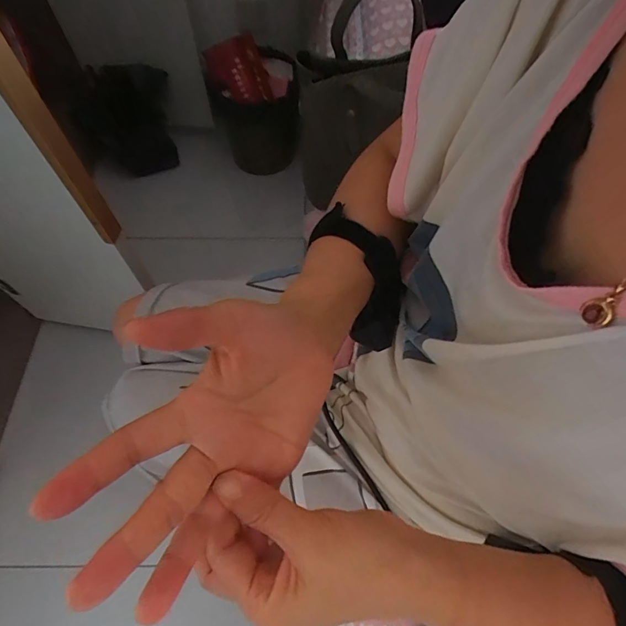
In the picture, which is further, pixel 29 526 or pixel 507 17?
pixel 29 526

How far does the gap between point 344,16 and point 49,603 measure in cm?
126.2

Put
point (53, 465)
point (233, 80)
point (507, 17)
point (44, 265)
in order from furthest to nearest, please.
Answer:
point (233, 80) > point (53, 465) > point (44, 265) > point (507, 17)

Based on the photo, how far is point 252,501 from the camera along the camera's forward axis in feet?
0.677

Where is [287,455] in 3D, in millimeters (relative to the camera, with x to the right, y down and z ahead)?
(-14, 80, 229)

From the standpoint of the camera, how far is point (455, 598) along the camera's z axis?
19.9cm

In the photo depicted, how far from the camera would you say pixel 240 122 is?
1187 mm

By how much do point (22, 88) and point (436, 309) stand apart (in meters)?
0.492

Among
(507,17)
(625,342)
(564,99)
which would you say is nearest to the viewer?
(625,342)

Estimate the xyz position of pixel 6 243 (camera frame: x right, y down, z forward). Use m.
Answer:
(-0.579, -0.132, 0.775)

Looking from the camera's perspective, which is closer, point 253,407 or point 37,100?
point 253,407

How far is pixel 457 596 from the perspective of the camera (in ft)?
0.655

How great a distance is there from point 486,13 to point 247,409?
0.877 feet

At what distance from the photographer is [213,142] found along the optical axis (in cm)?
124.6

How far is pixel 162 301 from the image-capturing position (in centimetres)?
48.0

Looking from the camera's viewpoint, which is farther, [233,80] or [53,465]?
[233,80]

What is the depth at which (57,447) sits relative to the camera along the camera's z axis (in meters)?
0.971

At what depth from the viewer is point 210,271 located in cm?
124.8

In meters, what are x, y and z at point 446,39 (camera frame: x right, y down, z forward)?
(0.090, -0.186, 0.279)

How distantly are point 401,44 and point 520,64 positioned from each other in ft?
1.973

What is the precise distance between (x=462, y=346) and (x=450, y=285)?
4.9 cm

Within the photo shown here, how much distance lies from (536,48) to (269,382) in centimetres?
22.3

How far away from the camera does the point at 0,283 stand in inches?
34.39
